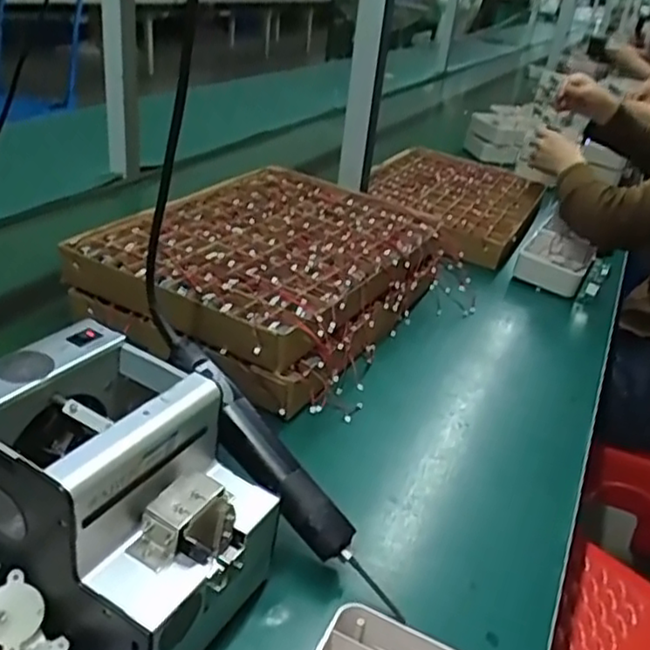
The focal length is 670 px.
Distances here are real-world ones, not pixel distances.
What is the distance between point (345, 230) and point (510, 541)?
43.1 cm

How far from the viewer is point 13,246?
99.6 cm

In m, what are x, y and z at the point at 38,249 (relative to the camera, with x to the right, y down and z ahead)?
(-0.440, -0.117, 1.024)

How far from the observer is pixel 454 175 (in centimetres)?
127.0

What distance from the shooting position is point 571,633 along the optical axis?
77.5 cm

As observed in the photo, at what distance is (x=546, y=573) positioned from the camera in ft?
1.71

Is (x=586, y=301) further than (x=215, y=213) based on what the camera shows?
Yes

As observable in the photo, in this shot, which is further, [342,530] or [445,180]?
[445,180]

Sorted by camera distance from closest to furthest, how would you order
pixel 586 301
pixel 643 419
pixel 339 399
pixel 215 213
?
pixel 339 399, pixel 215 213, pixel 586 301, pixel 643 419

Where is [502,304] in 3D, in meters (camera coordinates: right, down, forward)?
(0.254, -0.030, 0.952)

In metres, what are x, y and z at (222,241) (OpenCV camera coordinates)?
(-0.118, -0.097, 0.767)

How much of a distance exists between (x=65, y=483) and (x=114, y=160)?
96.4 centimetres

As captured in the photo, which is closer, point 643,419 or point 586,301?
point 586,301

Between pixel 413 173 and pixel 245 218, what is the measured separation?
533 mm

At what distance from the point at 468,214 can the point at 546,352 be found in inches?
12.80

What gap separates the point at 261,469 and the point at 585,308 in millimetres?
634

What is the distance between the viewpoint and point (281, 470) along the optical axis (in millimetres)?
492

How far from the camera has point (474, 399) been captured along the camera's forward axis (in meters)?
0.72

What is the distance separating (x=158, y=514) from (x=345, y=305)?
13.09 inches

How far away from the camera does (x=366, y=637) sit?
42.6 cm

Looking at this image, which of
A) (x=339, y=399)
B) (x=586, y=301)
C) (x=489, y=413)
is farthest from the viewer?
(x=586, y=301)

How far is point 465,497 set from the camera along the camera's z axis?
23.09 inches

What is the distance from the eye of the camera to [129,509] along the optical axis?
0.41 m
